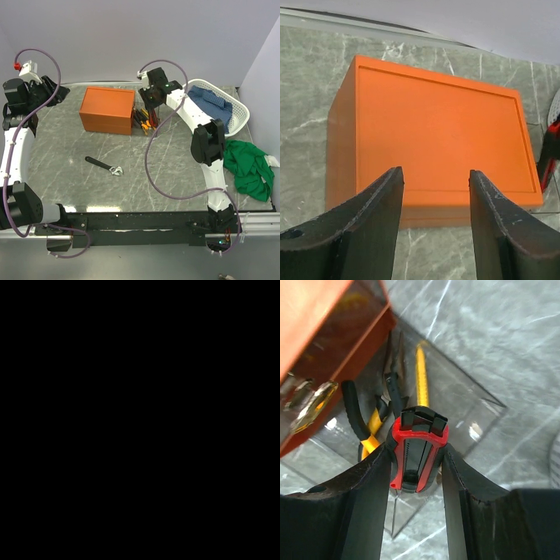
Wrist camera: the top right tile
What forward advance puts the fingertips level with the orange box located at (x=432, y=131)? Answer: 6.1 in
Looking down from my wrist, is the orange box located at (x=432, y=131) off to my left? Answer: Yes
